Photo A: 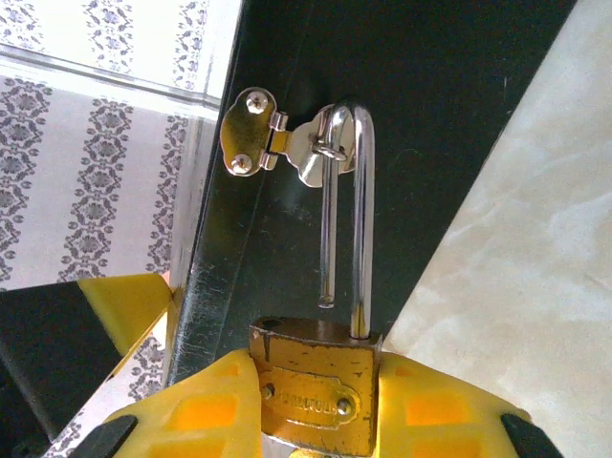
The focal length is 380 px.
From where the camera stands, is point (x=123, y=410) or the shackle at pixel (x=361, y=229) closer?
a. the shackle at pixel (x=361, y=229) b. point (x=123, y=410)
b
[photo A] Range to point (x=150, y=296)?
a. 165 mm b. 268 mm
a
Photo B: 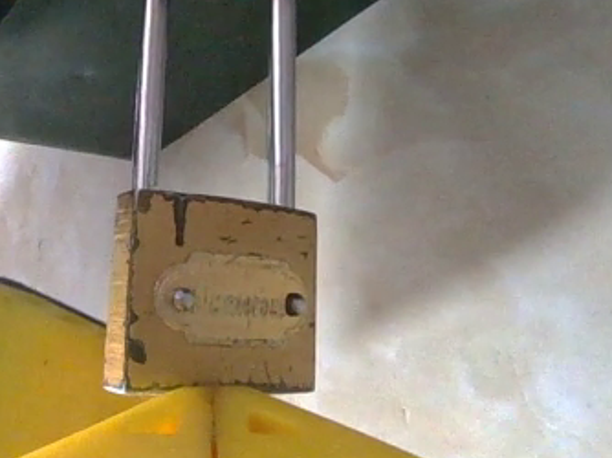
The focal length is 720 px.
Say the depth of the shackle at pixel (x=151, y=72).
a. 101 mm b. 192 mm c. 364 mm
a
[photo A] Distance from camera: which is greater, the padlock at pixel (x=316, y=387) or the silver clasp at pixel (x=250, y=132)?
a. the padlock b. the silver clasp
b
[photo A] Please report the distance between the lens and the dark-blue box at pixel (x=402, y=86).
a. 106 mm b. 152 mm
a
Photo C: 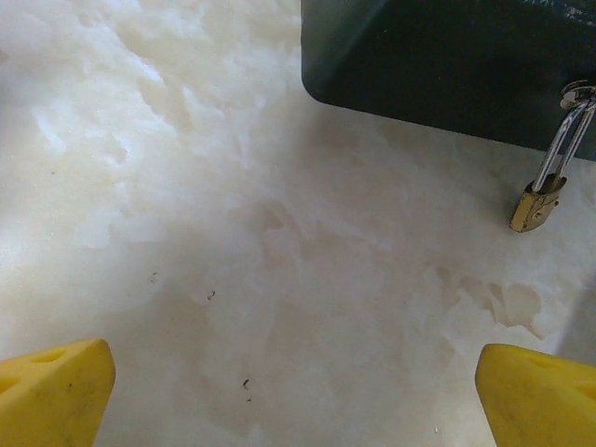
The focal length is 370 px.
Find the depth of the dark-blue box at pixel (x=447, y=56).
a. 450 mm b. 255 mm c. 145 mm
c
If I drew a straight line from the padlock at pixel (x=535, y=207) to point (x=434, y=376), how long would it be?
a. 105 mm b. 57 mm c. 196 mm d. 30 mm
a
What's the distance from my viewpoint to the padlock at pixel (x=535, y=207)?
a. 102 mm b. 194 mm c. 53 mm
b
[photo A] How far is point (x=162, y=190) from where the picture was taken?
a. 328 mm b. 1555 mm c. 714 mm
c
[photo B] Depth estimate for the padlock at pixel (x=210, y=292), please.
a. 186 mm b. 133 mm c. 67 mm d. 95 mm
d
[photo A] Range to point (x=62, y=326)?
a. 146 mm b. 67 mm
a
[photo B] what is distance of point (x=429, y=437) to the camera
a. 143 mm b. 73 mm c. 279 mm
a
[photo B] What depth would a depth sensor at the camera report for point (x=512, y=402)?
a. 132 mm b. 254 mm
a
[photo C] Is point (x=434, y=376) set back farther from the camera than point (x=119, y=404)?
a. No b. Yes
b
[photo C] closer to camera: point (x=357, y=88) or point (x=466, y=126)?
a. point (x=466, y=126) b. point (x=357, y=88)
b
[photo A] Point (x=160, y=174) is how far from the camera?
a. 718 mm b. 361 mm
a
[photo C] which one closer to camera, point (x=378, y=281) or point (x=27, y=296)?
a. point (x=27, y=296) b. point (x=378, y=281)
a
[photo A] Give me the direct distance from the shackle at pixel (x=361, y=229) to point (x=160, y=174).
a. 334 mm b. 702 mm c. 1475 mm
b
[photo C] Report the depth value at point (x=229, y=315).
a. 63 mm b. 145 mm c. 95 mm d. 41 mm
b
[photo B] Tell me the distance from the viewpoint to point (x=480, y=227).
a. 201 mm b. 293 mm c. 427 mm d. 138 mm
d
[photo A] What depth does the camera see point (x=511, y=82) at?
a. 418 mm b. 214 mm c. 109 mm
c
